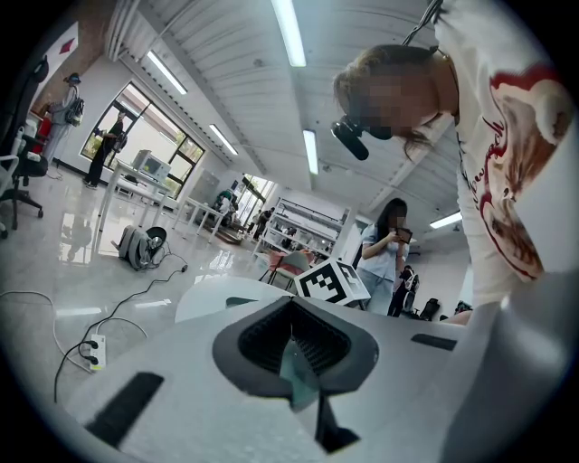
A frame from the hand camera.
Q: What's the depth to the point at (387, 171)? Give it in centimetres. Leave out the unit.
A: 221
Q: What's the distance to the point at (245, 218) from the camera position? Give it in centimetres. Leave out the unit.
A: 529
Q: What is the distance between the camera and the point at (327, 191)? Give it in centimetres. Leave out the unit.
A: 414
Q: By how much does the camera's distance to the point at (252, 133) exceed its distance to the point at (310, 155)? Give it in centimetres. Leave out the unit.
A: 54
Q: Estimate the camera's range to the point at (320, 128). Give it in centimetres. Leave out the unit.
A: 208
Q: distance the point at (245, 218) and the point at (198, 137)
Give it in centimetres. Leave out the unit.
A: 344
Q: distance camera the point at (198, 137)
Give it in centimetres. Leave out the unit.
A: 357
